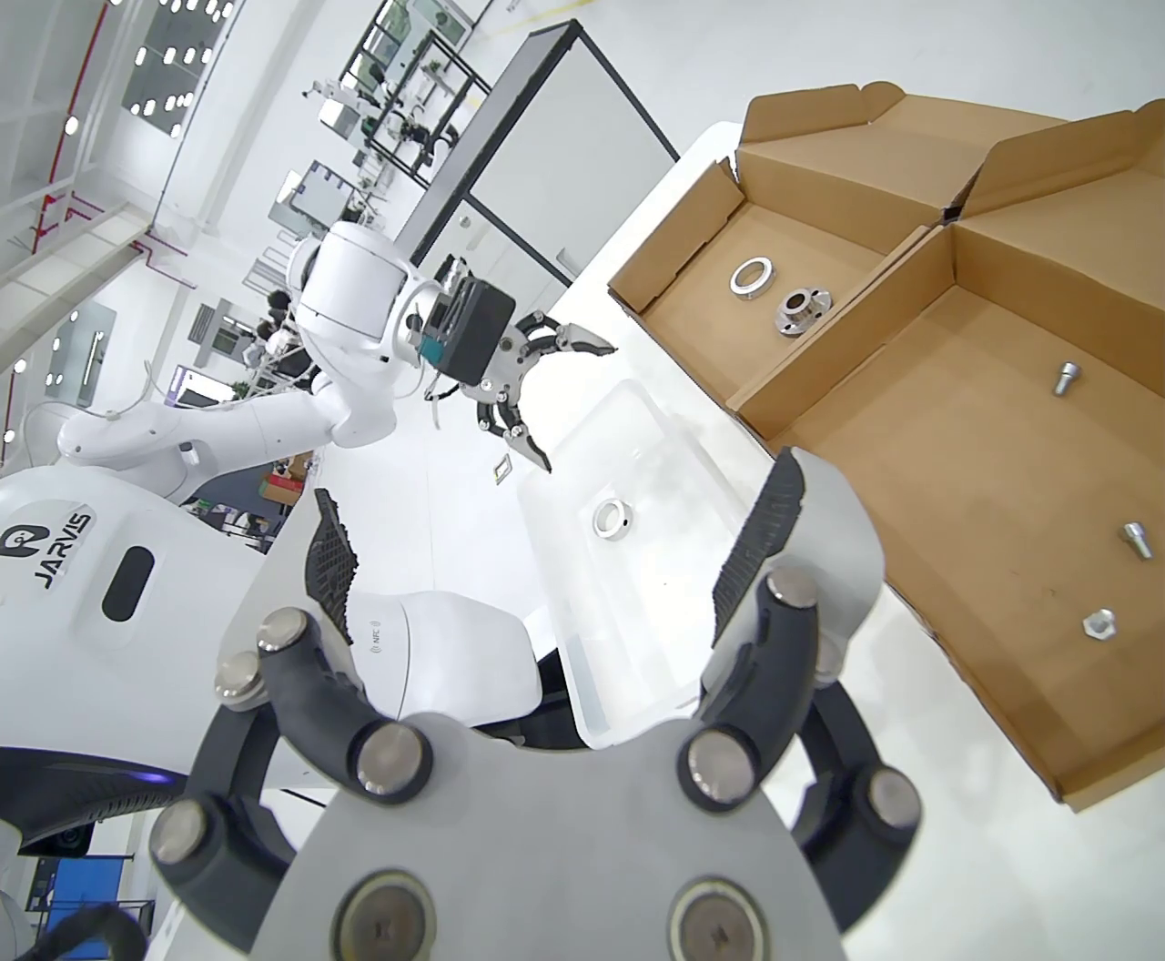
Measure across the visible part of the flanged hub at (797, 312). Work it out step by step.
True size ≈ 5.9 cm
Endpoints: (777, 330), (823, 289)
Size in the image = √((823 - 777)² + (330 - 289)²) = 62 px
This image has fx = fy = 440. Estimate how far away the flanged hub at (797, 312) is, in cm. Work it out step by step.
Depth = focal length × true size / size in the image = 440 × 5.9 / 62 = 41.9 cm
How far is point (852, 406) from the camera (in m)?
0.373
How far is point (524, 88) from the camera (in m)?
0.799
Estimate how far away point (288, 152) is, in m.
4.790
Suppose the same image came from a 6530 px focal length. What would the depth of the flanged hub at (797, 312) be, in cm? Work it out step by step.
Depth = focal length × true size / size in the image = 6530 × 5.9 / 62 = 621.4 cm
